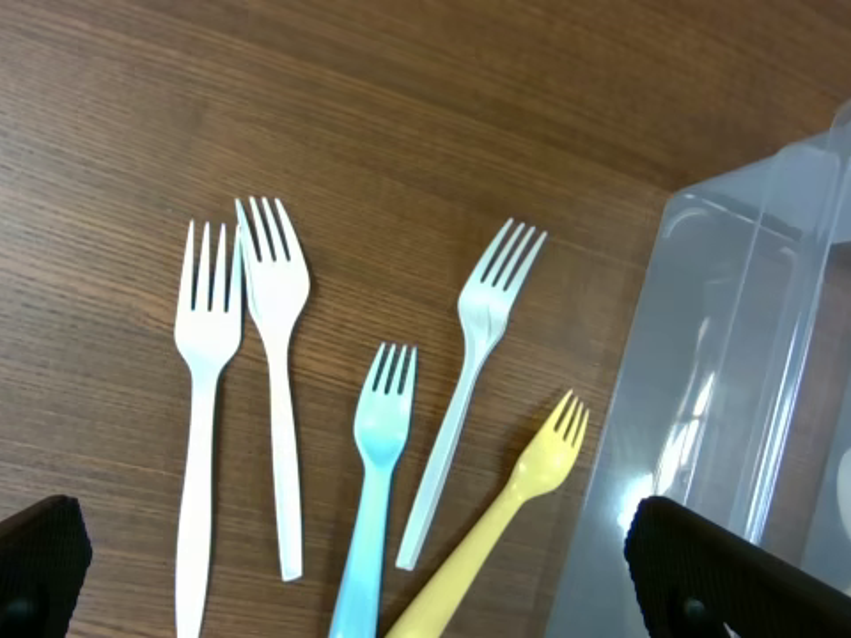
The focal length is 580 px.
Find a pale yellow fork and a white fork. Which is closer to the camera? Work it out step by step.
Pale yellow fork: pixel (548, 458), depth ≈ 27.2 cm
White fork: pixel (210, 312), depth ≈ 24.2 cm
Depths: 24.2 < 27.2
Closer: white fork
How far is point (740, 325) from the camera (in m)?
0.232
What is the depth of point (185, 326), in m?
0.240
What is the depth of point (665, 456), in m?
0.299
